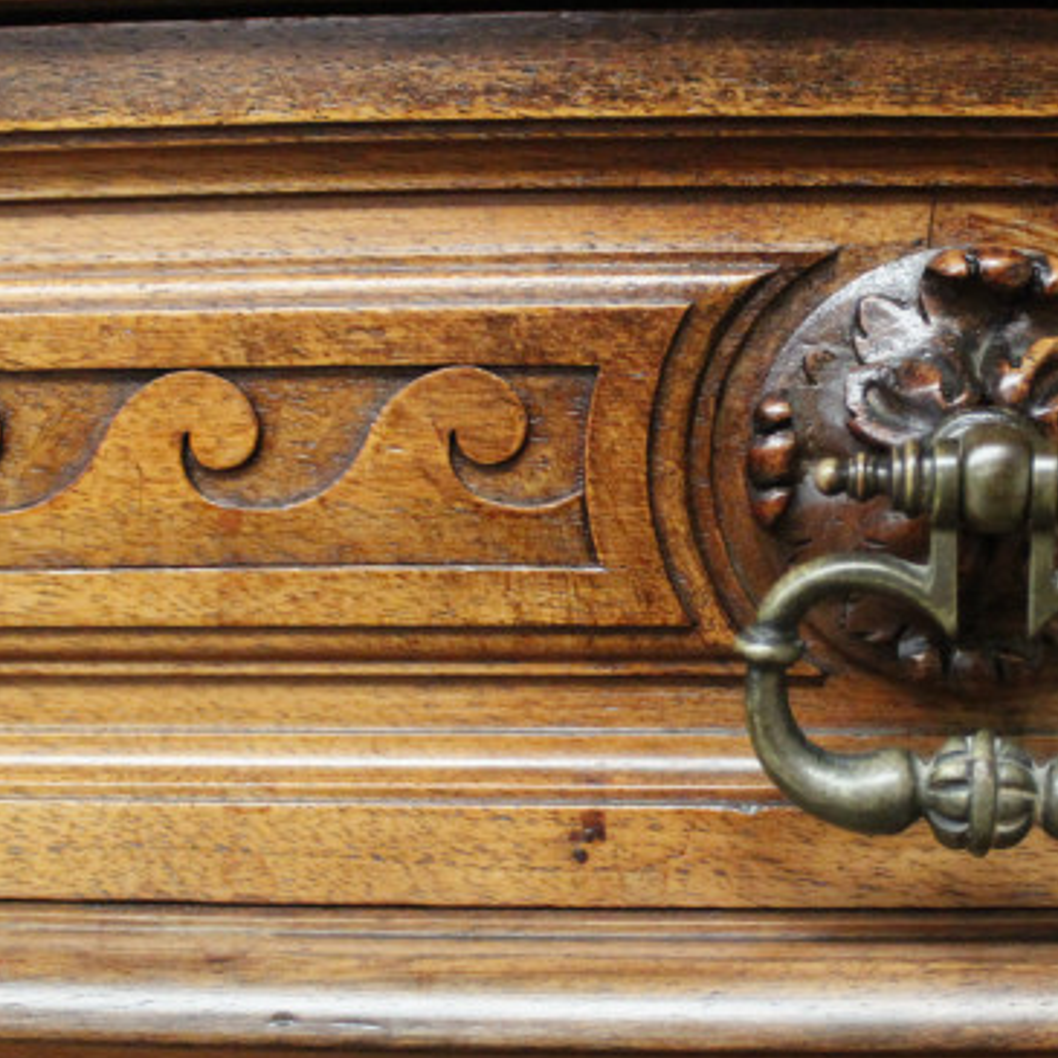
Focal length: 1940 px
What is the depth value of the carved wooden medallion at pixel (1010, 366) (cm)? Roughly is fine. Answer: 30 cm
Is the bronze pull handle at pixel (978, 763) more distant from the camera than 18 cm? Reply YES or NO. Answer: YES
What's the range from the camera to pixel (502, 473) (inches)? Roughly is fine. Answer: 12 in
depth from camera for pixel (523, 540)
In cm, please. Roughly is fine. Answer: 31 cm
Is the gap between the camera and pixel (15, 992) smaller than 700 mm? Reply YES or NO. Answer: YES
